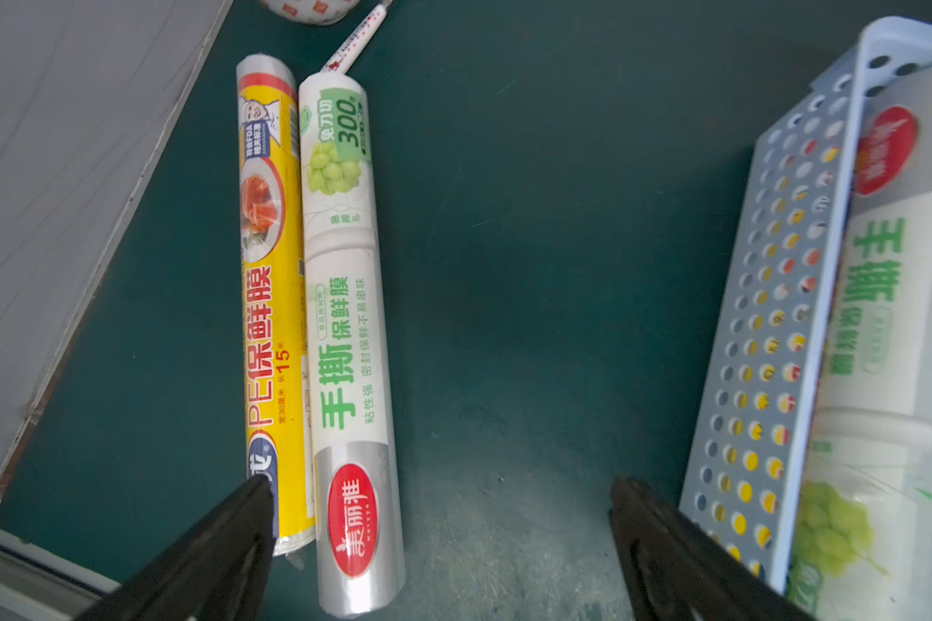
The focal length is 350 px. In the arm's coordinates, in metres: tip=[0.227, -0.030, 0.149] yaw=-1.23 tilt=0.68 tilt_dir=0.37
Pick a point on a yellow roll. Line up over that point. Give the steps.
Yellow roll: pixel (269, 300)
Spot straight below the gripper: (453, 431)
Error right in the image ~ -0.112 m
Error up in the image ~ 0.077 m
Image right, in the arm's axes = (cos(yaw), sin(yaw)) = (cos(-1.23), sin(-1.23)) = (0.334, -0.942)
Image up, in the arm's axes = (-sin(yaw), cos(yaw)) = (0.942, 0.334)
Move = error right * image right + error up * image up = -0.112 * (0.334, -0.942) + 0.077 * (0.942, 0.334) = (0.035, 0.131) m
Target = tip + move = (0.227, -0.030) + (0.035, 0.131) = (0.262, 0.101) m
Length of the move = sqrt(0.035**2 + 0.131**2) = 0.136 m
Lined up already (within 0.02 m)? 0.136 >= 0.02, so no
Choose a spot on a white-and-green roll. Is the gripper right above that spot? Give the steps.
White-and-green roll: pixel (344, 321)
Spot straight below the gripper: (453, 431)
Error right in the image ~ -0.062 m
Error up in the image ~ 0.062 m
Image right, in the arm's axes = (cos(yaw), sin(yaw)) = (cos(-1.23), sin(-1.23)) = (0.334, -0.942)
Image up, in the arm's axes = (-sin(yaw), cos(yaw)) = (0.942, 0.334)
Move = error right * image right + error up * image up = -0.062 * (0.334, -0.942) + 0.062 * (0.942, 0.334) = (0.038, 0.079) m
Target = tip + move = (0.227, -0.030) + (0.038, 0.079) = (0.265, 0.049) m
Length of the move = sqrt(0.038**2 + 0.079**2) = 0.088 m
Lined up (within 0.02 m)? 0.088 >= 0.02, so no
